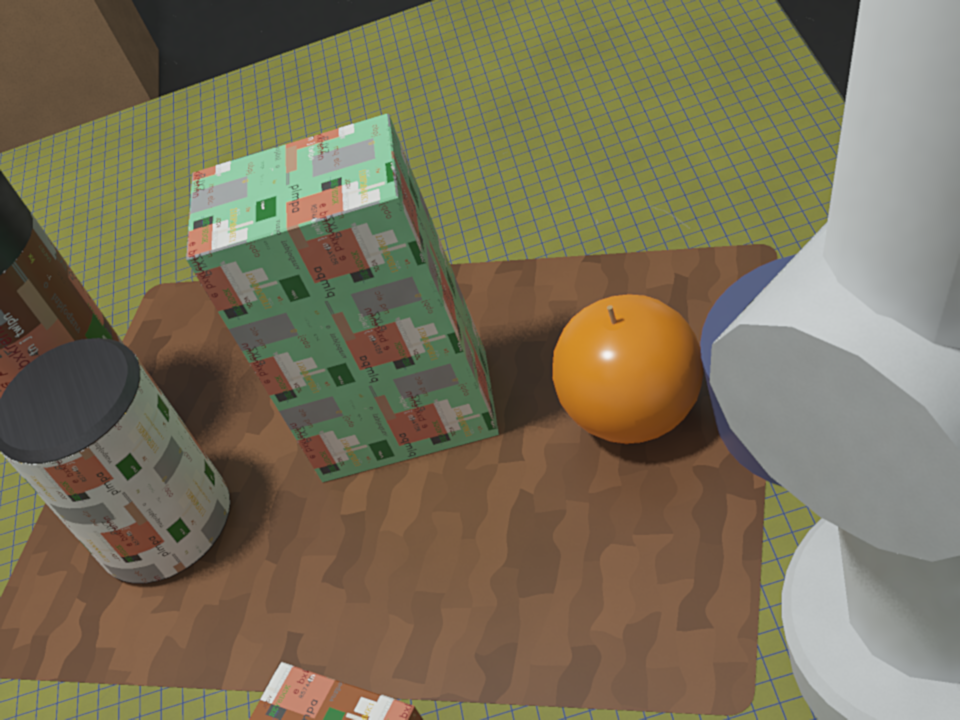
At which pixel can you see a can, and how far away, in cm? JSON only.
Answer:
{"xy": [113, 460], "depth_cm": 57.8}

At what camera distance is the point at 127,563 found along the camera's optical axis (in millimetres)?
626

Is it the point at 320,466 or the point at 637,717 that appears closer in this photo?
the point at 637,717

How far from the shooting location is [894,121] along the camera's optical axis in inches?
11.10

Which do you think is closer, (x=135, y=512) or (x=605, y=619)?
(x=605, y=619)

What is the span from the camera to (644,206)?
729 mm

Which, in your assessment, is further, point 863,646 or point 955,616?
point 863,646

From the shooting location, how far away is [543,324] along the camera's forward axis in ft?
2.260

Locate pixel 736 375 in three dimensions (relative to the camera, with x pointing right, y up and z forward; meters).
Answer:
(0.075, -0.005, 0.375)

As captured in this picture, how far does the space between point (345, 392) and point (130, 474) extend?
0.106 m

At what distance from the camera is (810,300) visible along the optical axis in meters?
0.342

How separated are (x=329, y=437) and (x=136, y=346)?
0.196 m

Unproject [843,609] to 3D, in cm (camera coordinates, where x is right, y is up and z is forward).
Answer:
(14.0, -9.6, 49.5)

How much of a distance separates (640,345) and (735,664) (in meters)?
0.144

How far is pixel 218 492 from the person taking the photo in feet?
2.125

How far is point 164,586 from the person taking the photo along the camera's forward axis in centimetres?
64.0

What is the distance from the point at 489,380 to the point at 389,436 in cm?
6.6

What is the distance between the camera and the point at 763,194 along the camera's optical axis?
2.327 feet
